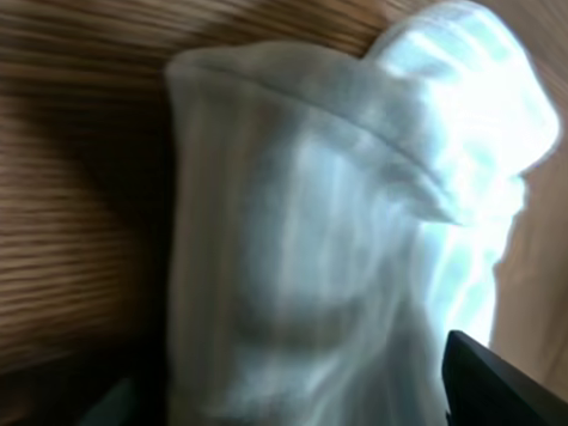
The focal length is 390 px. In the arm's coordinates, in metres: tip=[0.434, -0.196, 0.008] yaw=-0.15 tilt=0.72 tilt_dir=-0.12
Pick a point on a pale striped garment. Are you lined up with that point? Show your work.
Pale striped garment: pixel (355, 157)
Spot straight below the gripper: (302, 345)
Gap right in the picture: about 0.022 m
Gap up in the picture: about 0.043 m
Picture right, in the arm's axes = (cos(yaw), sin(yaw)) = (cos(-0.15), sin(-0.15)) = (0.989, -0.149)
Picture up, in the arm's axes = (-sin(yaw), cos(yaw)) = (0.149, 0.989)
Move = gap right * picture right + gap up * picture up = 0.022 * (0.989, -0.149) + 0.043 * (0.149, 0.989) = (0.028, 0.039) m
Target = tip + move = (0.434, -0.196) + (0.028, 0.039) = (0.462, -0.157) m
Length of the move = sqrt(0.028^2 + 0.039^2) = 0.048 m
Lined up (within 0.02 m)? 0.048 >= 0.02, so no
